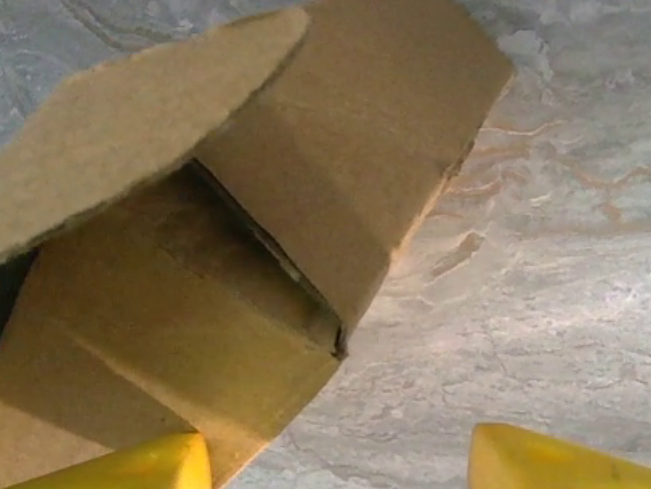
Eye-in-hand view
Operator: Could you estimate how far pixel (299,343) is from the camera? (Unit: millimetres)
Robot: 89 mm.
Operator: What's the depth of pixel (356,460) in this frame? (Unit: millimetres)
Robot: 281 mm.
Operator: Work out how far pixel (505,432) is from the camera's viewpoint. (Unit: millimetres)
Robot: 88 mm.
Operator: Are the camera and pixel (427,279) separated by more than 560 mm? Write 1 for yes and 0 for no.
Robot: 0
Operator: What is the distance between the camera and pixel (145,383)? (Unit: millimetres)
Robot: 94 mm.
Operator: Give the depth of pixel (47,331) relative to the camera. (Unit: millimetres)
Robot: 92 mm.
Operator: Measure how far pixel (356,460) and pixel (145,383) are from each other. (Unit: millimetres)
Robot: 206 mm.
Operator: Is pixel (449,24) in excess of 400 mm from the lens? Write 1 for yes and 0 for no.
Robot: 0
